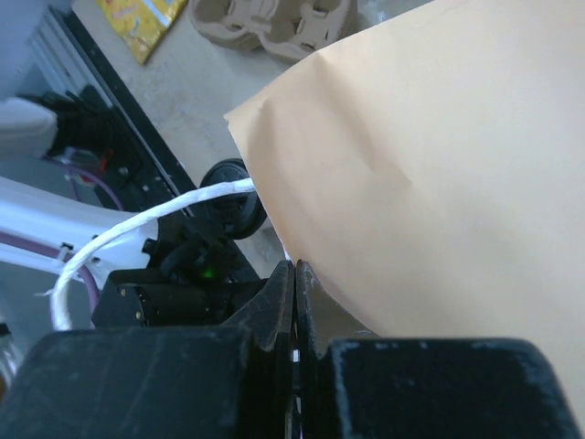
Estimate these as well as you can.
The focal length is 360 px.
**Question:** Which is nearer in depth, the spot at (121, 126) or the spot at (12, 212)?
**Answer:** the spot at (12, 212)

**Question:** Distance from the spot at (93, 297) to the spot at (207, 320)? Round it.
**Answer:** 0.10 m

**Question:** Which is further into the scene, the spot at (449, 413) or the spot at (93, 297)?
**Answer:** the spot at (93, 297)

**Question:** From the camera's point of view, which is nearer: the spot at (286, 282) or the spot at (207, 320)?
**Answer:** the spot at (286, 282)

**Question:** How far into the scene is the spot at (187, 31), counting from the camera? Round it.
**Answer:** 0.56 m

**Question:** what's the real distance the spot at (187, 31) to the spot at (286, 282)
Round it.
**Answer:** 0.57 m

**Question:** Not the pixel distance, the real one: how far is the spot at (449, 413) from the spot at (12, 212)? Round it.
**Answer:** 0.31 m

